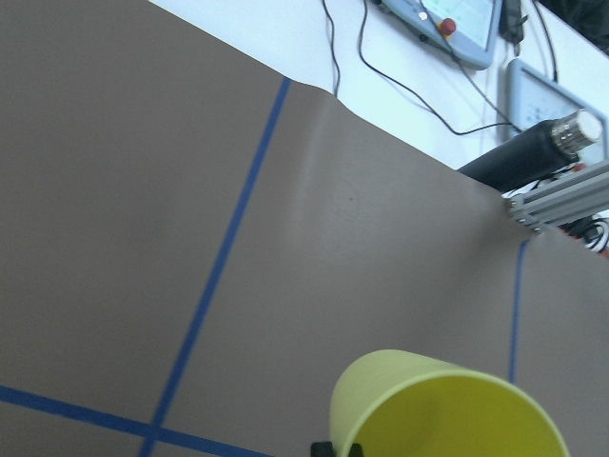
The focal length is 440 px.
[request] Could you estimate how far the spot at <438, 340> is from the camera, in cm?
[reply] 51.5 centimetres.
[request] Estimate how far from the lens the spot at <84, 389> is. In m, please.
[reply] 0.345 metres.
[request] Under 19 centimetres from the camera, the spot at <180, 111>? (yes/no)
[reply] No.
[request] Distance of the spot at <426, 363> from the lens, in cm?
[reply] 19.2 centimetres.
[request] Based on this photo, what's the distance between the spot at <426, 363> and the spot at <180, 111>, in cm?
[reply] 36.3 centimetres.
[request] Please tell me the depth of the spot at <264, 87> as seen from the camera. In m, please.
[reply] 0.507 metres.
